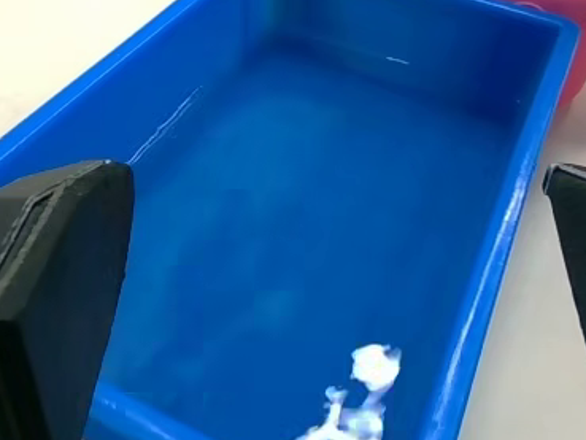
> How far away from the viewer does the spot at (583, 173) sit?
Options: 28.6 cm | 19.2 cm | 8.6 cm | 12.9 cm
8.6 cm
> Could you check which is nearer to the camera, the spot at (121, 247) or the spot at (332, 140)?
Options: the spot at (332, 140) | the spot at (121, 247)
the spot at (121, 247)
> Is the spot at (315, 275) farther from the camera than the spot at (526, 11)?
Options: No | Yes
No
